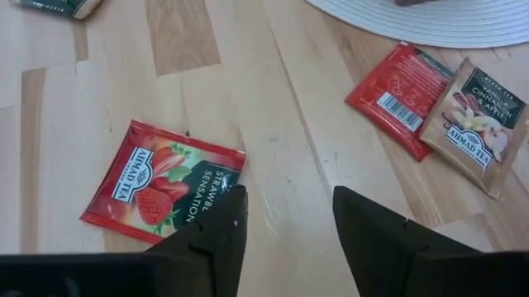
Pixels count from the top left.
<question>Would a hand coming straight in from the right edge of the frame pass the red strawberry sachet at <161, 181>'s horizontal position before reaching the beige cinnamon sachet at <475, 124>'s?
(A) no (B) yes</question>
<answer>(A) no</answer>
<question>Suppose the image is a map with north at the top. Is the beige cinnamon sachet at <475, 124> north of the red strawberry sachet at <161, 181>?
(A) no (B) yes</question>
<answer>(B) yes</answer>
<question>If the robot finishes with the beige cinnamon sachet at <475, 124> and moves on to the red strawberry sachet at <161, 181>, is its sideways motion in the image to the left or right?
(A) left (B) right</question>
<answer>(A) left</answer>
